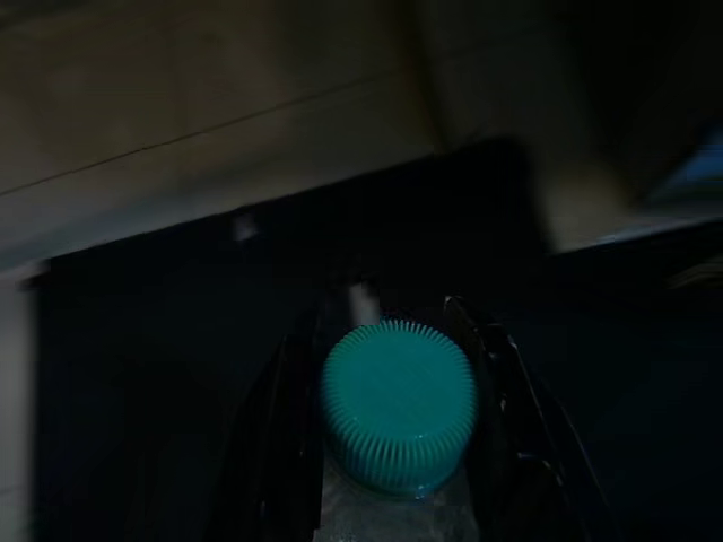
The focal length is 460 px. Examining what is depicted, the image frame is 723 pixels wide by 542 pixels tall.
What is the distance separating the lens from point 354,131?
77.1 cm

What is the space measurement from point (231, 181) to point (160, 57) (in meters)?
0.319

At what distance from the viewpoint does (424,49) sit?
79.4cm

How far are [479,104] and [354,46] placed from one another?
247 mm

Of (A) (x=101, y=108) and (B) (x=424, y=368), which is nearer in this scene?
(B) (x=424, y=368)

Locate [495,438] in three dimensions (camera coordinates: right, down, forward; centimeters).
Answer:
(2.1, 2.8, 7.5)

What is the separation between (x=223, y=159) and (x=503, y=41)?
1.727 feet

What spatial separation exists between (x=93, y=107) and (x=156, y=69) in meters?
0.144

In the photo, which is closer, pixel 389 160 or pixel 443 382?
pixel 443 382

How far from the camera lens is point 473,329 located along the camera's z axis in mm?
89

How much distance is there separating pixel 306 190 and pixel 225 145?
178mm

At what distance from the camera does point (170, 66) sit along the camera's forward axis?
33.81 inches

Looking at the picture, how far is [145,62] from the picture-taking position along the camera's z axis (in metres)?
0.872

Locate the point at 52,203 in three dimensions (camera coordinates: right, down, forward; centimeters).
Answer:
(-57.8, -12.2, 83.1)

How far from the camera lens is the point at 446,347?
8.3 cm

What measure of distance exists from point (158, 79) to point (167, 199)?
252 millimetres

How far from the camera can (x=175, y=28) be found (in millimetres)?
879

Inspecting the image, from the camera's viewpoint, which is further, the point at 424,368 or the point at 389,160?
the point at 389,160

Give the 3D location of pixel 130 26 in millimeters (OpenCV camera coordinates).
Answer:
(-472, -486, 902)

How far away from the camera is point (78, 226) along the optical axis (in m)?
0.803

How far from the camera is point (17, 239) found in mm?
823
